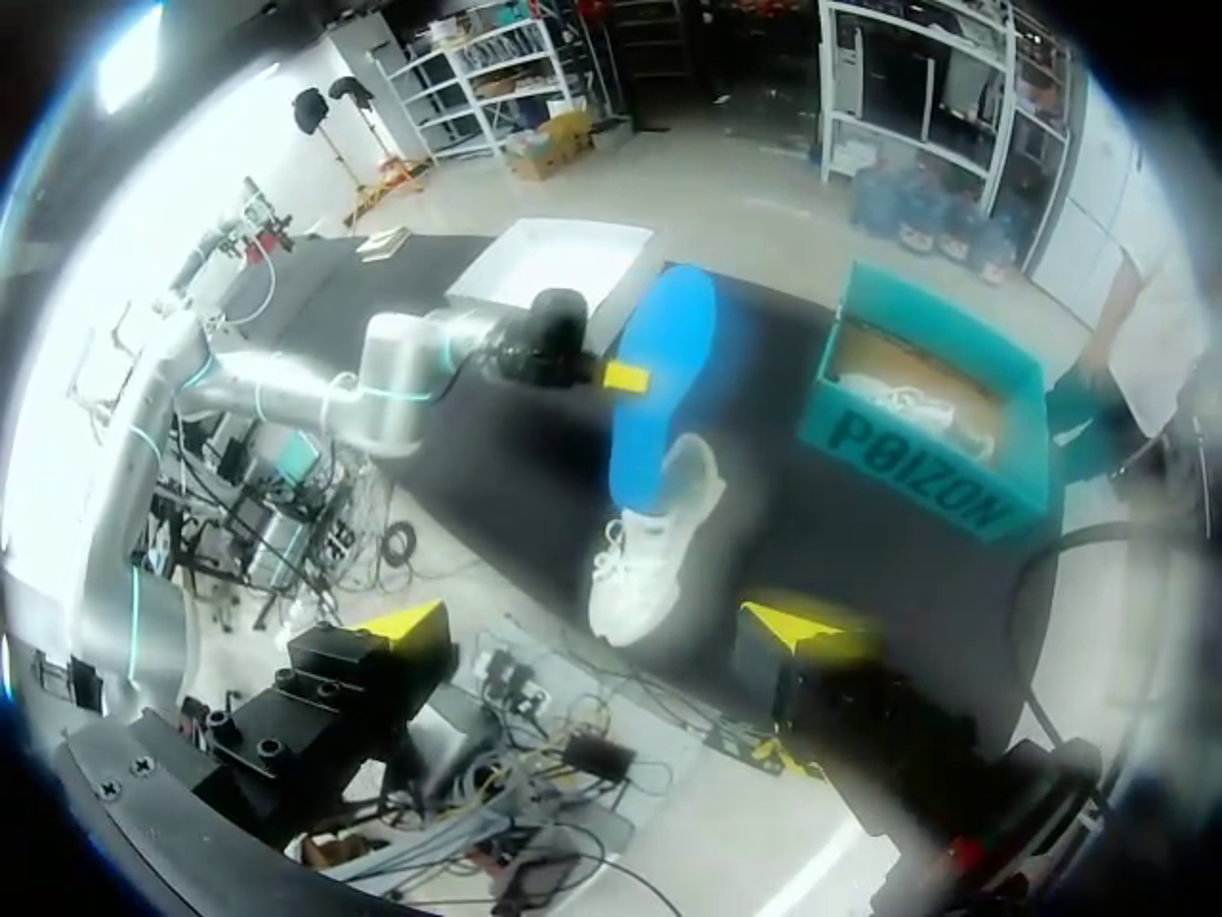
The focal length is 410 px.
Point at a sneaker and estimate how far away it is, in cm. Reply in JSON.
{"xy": [640, 566], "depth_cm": 46.3}
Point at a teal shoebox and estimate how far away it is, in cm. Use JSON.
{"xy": [938, 447], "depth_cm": 36.7}
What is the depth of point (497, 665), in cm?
112.6
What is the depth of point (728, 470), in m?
0.581
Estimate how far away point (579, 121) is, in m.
2.445
